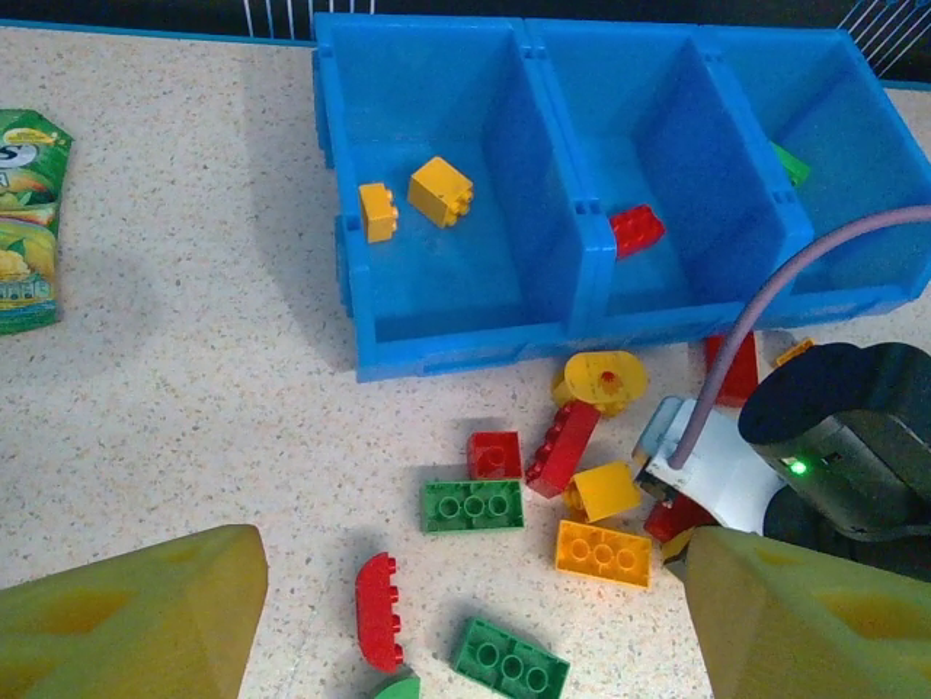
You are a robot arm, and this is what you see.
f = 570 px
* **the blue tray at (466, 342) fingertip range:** 0.277 m.
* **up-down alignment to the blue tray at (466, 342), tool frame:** Down by 0.091 m.
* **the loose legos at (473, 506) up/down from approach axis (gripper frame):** Down by 0.188 m.
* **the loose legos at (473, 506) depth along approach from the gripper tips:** 0.217 m.
